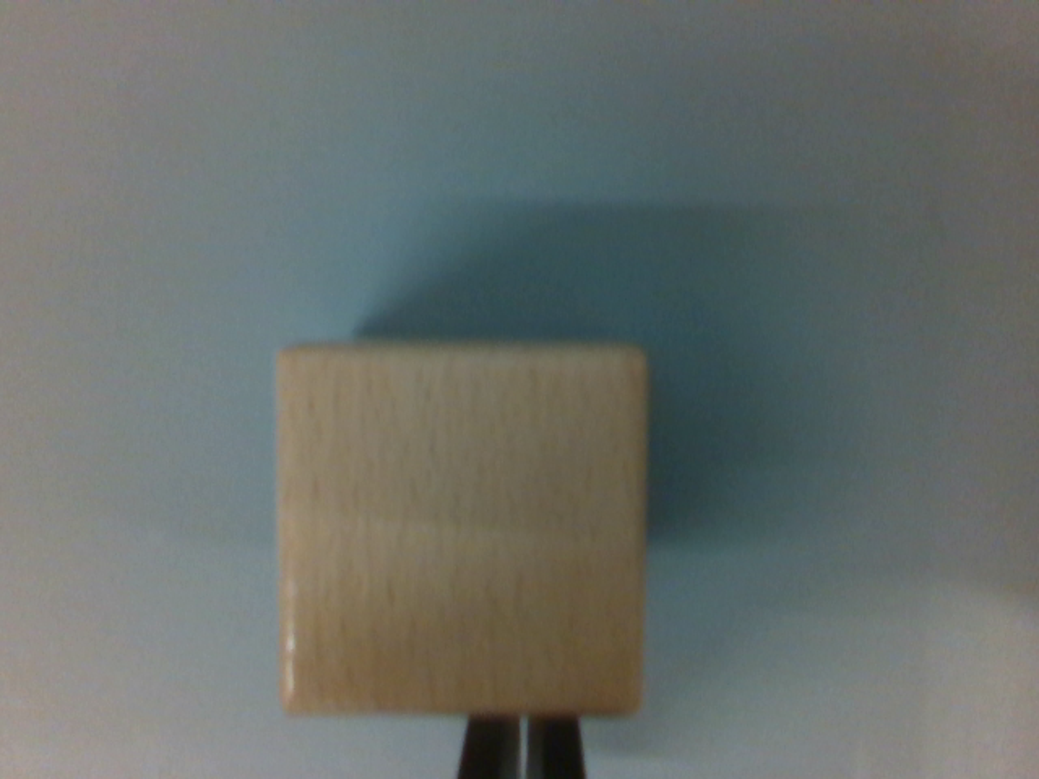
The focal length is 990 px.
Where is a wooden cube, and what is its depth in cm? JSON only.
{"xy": [463, 528], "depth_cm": 11.7}
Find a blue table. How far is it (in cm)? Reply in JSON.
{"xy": [146, 244], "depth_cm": 15.9}
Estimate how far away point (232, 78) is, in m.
0.16
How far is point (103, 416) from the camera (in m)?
0.16
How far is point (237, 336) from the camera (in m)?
0.16
